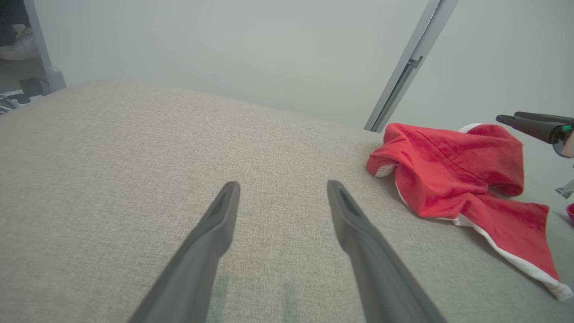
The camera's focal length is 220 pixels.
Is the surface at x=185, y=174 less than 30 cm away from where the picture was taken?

yes

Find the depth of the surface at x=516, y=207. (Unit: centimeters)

28.5 cm

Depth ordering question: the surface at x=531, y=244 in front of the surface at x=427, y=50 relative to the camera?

yes

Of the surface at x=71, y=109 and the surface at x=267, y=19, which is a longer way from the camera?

the surface at x=267, y=19

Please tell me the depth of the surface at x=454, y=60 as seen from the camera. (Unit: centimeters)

61.3 cm

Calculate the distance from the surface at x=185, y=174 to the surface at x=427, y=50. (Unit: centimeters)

71.5 cm

